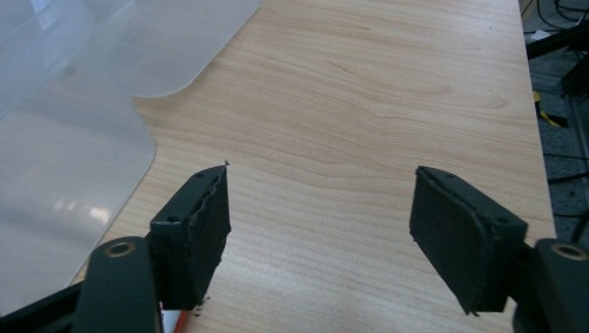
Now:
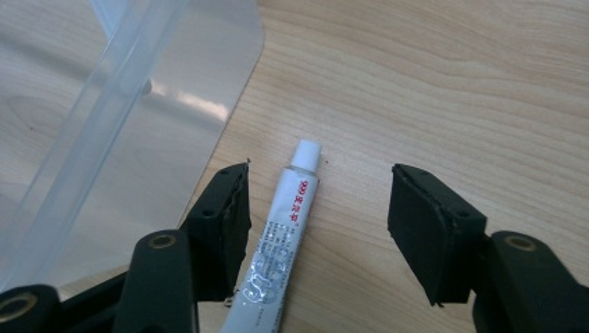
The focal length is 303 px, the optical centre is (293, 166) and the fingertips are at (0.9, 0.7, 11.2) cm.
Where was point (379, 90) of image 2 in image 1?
[264, 194]
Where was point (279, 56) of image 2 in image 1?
[168, 168]
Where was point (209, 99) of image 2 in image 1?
[90, 205]
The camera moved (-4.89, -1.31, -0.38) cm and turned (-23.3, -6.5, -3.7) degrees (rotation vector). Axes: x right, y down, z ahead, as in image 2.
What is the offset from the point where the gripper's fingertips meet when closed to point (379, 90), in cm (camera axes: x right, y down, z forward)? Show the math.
Same point in image 1: (264, 194)
Lens distortion: small
Corrected for the turn = (264, 194) rotated by (23.3, 6.5, 3.7) degrees = (301, 67)
Disparity in x = 301 - 379 = -78 px
Pixels from centre = 301 - 293 = 8 px
Depth = (focal length × move right - pixels from centre × move ahead) / disparity = (303 × (-4.89) - 8 × (-0.38)) / (-78) = (-1481.67 - (-3.04)) / (-78) = -1478.63 / (-78) = 19.0 cm
Right of the camera = (x - centre x) × depth / focal length = (379 - 293) × 19.0 / 303 = 5.4 cm
Down from the camera = (y - centre y) × depth / focal length = (90 - 166) × 19.0 / 303 = -4.8 cm
Offset = (right, down, depth) - fingertips = (5.4, -4.8, 19.0) - (0.9, 0.7, 11.2) = (4.5, -5.5, 7.8) cm
Between the fingers? no
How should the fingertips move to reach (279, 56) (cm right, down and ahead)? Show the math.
Same point in image 1: (168, 168)
Lens distortion: small
Corrected for the turn = (168, 168) rotated by (23.3, 6.5, 3.7) degrees = (202, 33)
Disparity in x = 202 - 279 = -77 px
Pixels from centre = 202 - 293 = -91 px
Depth = (focal length × move right - pixels from centre × move ahead) / disparity = (303 × (-4.89) - (-91) × (-0.38)) / (-77) = (-1481.67 - 34.58) / (-77) = -1516.25 / (-77) = 19.7 cm
Right of the camera = (x - centre x) × depth / focal length = (279 - 293) × 19.7 / 303 = -0.9 cm
Down from the camera = (y - centre y) × depth / focal length = (56 - 166) × 19.7 / 303 = -7.2 cm
Offset = (right, down, depth) - fingertips = (-0.9, -7.2, 19.7) - (0.9, 0.7, 11.2) = (-1.8, -7.9, 8.5) cm
Between the fingers? no
